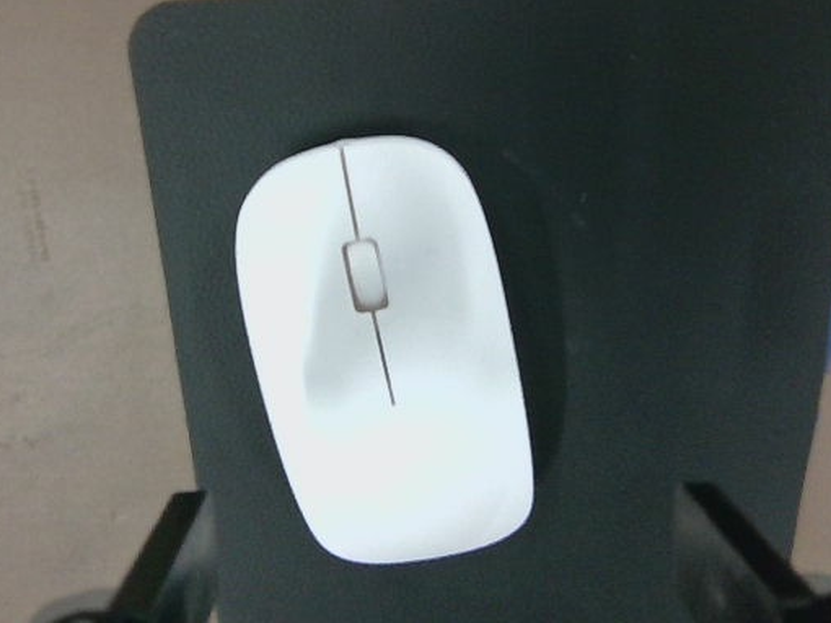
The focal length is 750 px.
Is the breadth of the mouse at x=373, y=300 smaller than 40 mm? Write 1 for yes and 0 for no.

0

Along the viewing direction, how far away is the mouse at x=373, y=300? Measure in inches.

Roughly 6.4 in

